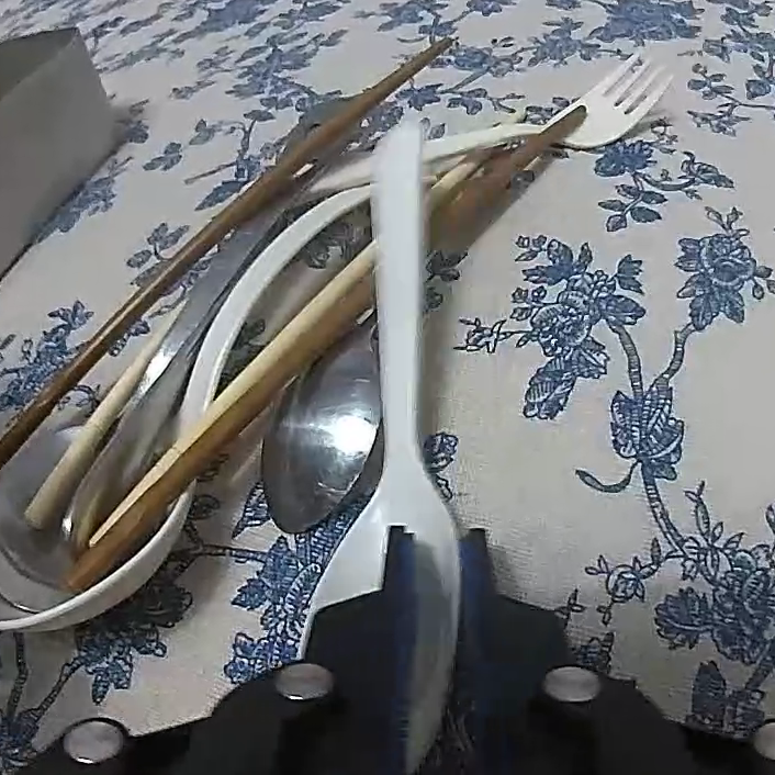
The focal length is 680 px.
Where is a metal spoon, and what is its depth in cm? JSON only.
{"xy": [321, 444], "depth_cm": 14.8}
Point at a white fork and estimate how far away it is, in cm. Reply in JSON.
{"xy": [619, 102], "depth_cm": 22.3}
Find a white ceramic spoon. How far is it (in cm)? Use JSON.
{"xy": [406, 498], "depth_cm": 13.5}
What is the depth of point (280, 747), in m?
0.066
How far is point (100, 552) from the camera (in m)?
0.118
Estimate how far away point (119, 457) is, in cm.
14.2
